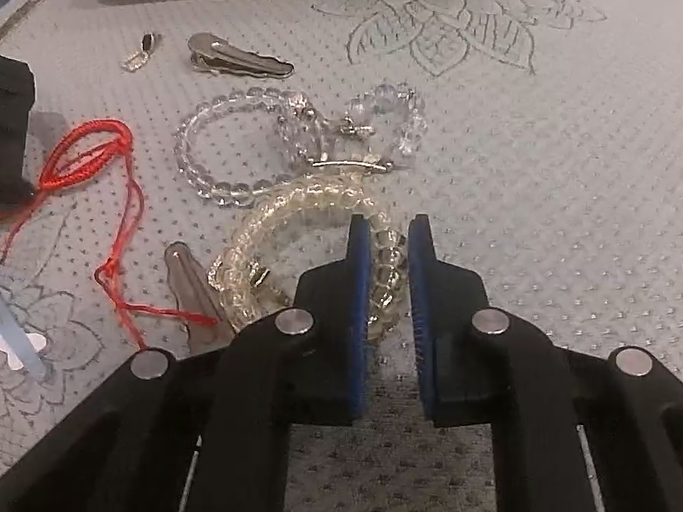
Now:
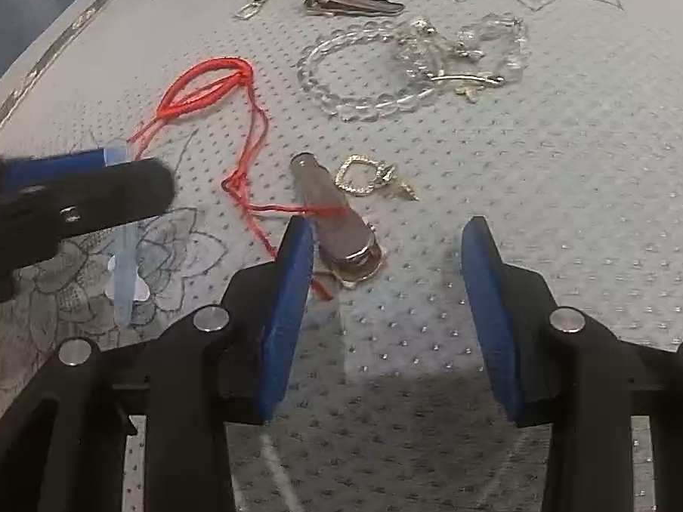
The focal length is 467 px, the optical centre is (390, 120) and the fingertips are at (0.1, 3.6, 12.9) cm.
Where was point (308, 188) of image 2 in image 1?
[181, 285]
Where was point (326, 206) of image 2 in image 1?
[197, 311]
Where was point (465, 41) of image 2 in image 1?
[353, 117]
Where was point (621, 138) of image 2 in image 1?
[523, 237]
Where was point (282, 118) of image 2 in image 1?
[157, 197]
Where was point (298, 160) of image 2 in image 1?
[171, 250]
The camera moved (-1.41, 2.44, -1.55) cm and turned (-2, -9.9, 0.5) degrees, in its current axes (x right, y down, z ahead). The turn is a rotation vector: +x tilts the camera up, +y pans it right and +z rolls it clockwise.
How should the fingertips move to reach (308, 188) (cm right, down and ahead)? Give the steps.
Match in image 1: (181, 285)
Lens distortion: too large to triangulate
Depth ~ 15.4 cm
Right of the camera = (x - centre x) * depth / focal length = (308 - 390) * 15.4 / 467 = -2.7 cm
Down from the camera = (y - centre y) * depth / focal length = (188 - 120) * 15.4 / 467 = 2.2 cm
Offset = (right, down, depth) - fingertips = (-2.7, 2.2, 15.4) - (0.1, 3.6, 12.9) = (-2.8, -1.4, 2.5) cm
Would the fingertips close on that exact spot? no
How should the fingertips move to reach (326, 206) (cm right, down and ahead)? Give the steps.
Match in image 1: (197, 311)
Lens distortion: too large to triangulate
Depth ~ 14.3 cm
Right of the camera = (x - centre x) * depth / focal length = (326 - 390) * 14.3 / 467 = -2.0 cm
Down from the camera = (y - centre y) * depth / focal length = (206 - 120) * 14.3 / 467 = 2.6 cm
Offset = (right, down, depth) - fingertips = (-2.0, 2.6, 14.3) - (0.1, 3.6, 12.9) = (-2.1, -1.0, 1.4) cm
Would the fingertips close on that exact spot? no
